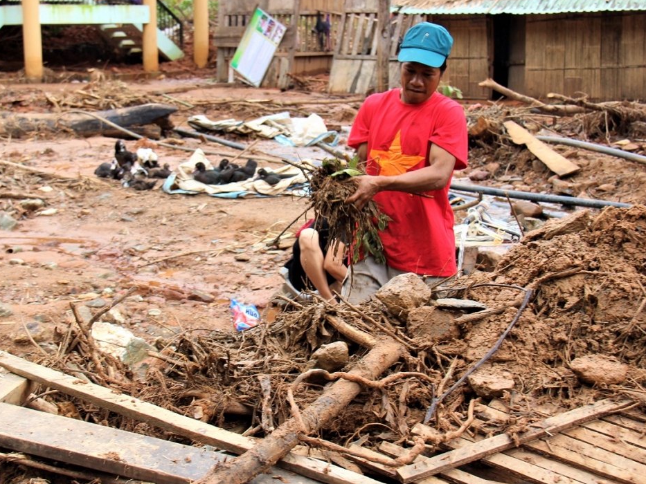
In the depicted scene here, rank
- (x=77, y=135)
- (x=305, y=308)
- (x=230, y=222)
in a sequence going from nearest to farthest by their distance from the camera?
(x=305, y=308)
(x=230, y=222)
(x=77, y=135)

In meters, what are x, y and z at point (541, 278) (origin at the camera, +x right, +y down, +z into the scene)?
(0.92, 0.16, 3.41)

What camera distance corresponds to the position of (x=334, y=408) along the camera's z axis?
2664mm

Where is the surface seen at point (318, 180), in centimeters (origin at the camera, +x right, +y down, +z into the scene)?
(-2, -28, 364)

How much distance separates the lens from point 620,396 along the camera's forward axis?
2921mm

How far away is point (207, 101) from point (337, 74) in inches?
154

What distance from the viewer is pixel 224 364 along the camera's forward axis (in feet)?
10.5

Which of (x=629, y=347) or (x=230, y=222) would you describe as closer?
(x=629, y=347)

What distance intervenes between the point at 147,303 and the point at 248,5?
14.6m

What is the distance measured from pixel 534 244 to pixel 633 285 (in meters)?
0.58

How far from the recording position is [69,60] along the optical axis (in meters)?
21.0

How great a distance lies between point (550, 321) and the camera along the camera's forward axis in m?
3.28

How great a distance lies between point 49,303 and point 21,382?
2068 mm

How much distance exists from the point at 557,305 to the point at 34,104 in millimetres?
12088

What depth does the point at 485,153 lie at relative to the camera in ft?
33.9

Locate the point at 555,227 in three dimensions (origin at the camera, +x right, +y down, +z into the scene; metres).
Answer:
(1.12, -0.07, 3.87)

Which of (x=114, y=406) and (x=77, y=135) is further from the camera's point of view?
(x=77, y=135)

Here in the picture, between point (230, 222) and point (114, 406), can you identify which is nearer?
point (114, 406)

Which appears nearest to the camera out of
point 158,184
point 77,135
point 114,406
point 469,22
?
point 114,406

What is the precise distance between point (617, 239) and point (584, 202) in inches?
114

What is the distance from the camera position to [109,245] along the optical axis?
7.07 m

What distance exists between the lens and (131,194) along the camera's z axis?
341 inches

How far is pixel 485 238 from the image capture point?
590 centimetres
